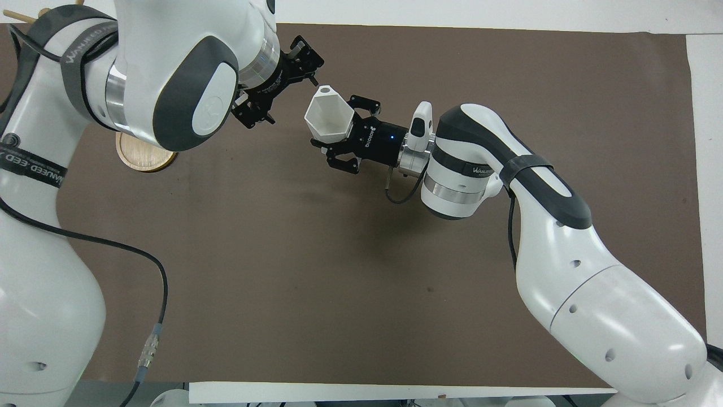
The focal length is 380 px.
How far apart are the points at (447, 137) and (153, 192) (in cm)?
65.5
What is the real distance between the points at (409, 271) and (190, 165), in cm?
53.6
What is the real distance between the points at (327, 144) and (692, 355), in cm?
56.6
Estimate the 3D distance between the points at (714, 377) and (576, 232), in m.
0.181
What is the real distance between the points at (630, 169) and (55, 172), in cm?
101.9
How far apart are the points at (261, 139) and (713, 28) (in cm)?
107.0
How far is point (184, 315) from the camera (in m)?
0.818
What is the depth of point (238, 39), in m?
0.370
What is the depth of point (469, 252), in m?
0.846
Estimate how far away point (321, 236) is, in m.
0.846
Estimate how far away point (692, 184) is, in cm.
85.2
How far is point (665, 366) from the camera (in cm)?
34.1
